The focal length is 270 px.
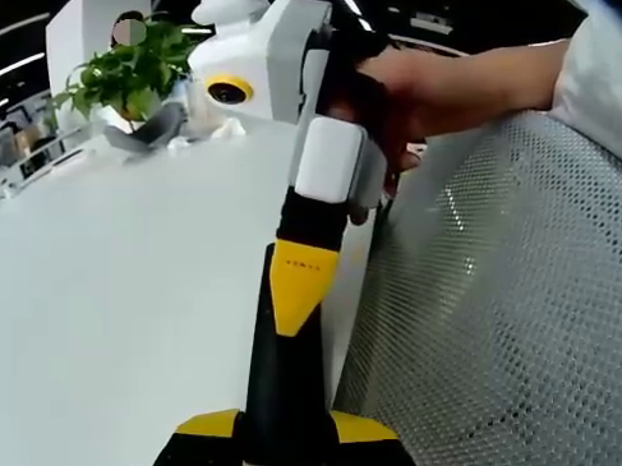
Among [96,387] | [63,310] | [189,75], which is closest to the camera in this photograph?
[96,387]

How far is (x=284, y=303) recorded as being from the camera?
0.394ft

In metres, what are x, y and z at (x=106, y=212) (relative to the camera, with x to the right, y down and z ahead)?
(-0.257, -0.038, 0.273)

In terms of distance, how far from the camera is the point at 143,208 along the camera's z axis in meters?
0.27

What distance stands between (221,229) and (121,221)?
13.3 cm

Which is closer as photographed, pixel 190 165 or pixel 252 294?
pixel 252 294

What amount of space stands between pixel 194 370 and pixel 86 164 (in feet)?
2.19

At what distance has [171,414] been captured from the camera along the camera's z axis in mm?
102

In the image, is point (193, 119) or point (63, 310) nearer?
point (63, 310)

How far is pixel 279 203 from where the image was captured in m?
0.27

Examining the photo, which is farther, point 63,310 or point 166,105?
point 166,105

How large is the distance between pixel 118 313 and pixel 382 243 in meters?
0.22

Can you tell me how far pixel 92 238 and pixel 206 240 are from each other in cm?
15.0

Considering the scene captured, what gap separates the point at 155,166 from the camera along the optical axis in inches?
15.35

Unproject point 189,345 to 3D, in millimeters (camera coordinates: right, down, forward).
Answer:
(-72, 65, 138)

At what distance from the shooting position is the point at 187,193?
0.30 meters

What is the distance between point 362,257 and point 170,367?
0.16 metres

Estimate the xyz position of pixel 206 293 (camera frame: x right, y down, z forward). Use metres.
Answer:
(-0.072, 0.040, 0.173)

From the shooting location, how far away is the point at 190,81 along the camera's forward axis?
452 millimetres

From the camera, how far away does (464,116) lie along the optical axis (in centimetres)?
13.4

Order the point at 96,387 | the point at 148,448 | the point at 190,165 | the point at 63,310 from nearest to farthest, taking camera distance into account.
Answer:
the point at 148,448 < the point at 96,387 < the point at 63,310 < the point at 190,165

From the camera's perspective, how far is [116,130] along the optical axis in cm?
37.4
